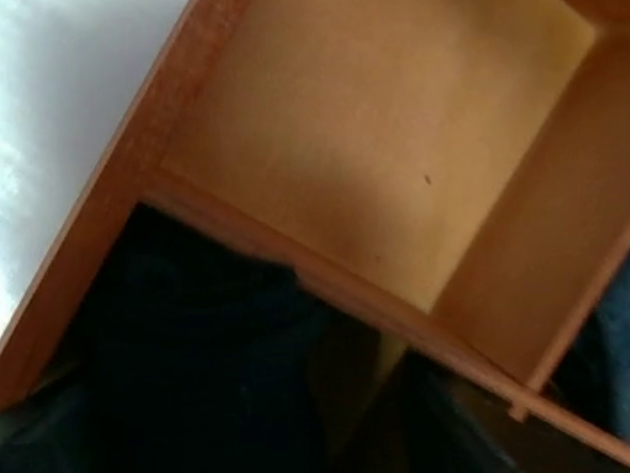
> How much further away from here is the spot at 458,6 than the spot at 22,326? Tell me briefly.
Around 5.1 centimeters deeper.
> Estimate depth: the spot at 196,59. Answer in a sentence.
It's 10.8 centimeters away.
> Depth to the spot at 584,178, please. Tell me briefly.
Somewhere near 15.2 centimeters.
> Range to the spot at 381,80? Tell me briefly.
Somewhere near 15.9 centimeters.
